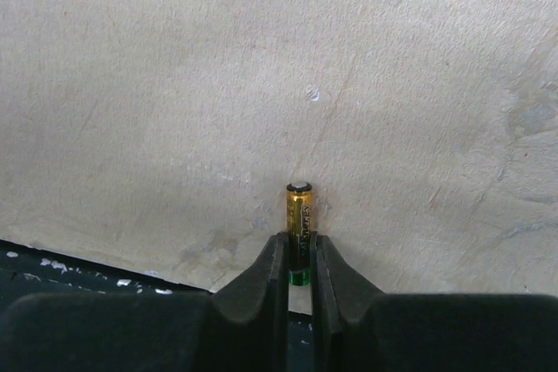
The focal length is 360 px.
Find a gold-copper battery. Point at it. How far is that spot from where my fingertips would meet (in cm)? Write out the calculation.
Where the fingertips would meet: pixel (301, 241), depth ≈ 14.8 cm
Gold-copper battery: pixel (300, 224), depth ≈ 14.5 cm
Forward = object depth - fingertip depth = 14.5 - 14.8 = -0.3 cm
Right of the fingertips ≈ 0.0 cm
Down from the fingertips ≈ -0.7 cm
Straight-line distance = √(forward² + right² + down²) = √((-0.3)² + 0.0² + (-0.7)²) = 0.8 cm
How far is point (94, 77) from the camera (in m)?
0.146
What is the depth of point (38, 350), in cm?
3.0
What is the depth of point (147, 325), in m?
0.032
